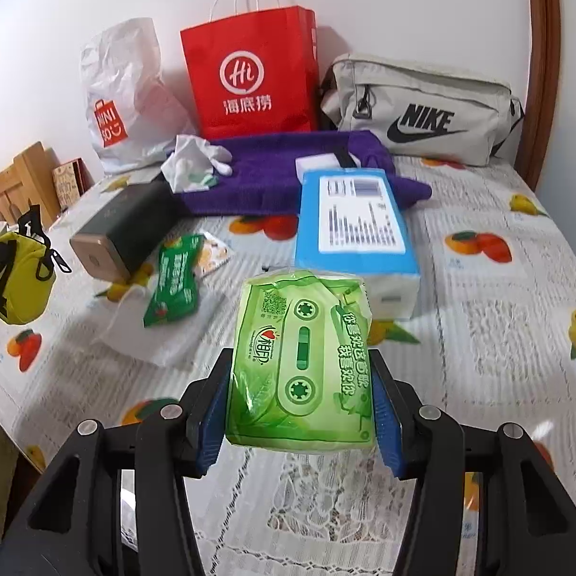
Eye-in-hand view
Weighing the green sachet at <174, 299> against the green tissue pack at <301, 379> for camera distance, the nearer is the green tissue pack.
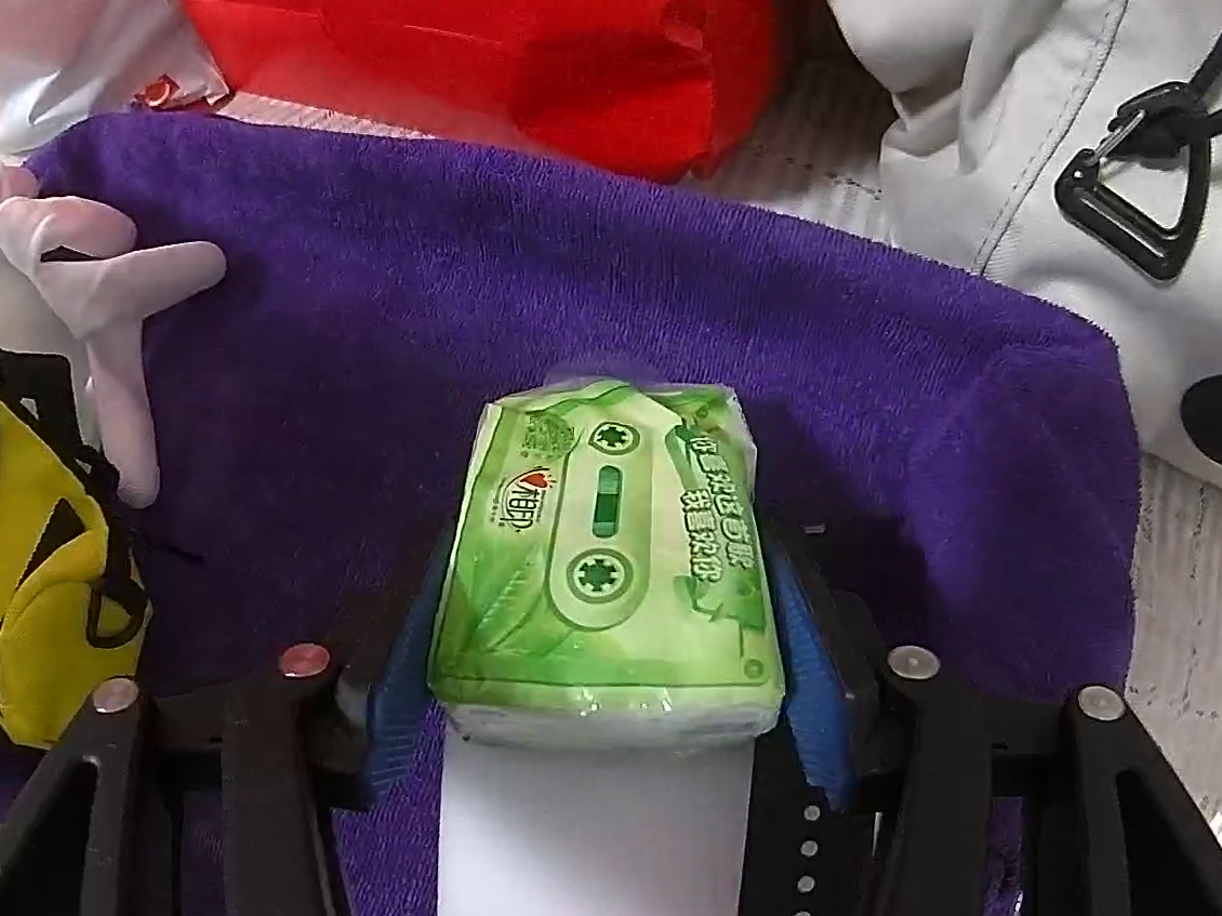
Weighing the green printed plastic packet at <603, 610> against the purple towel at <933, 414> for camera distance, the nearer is the green printed plastic packet.
